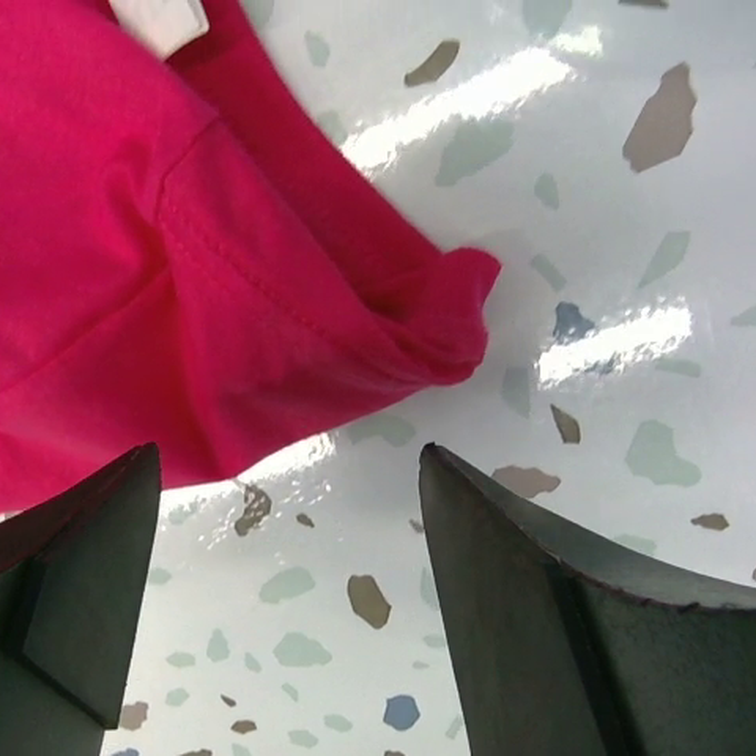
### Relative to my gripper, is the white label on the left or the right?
left

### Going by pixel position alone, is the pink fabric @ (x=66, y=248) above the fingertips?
Yes

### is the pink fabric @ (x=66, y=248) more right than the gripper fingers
No

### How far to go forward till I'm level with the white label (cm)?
7.7

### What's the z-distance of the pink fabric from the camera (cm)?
16.6

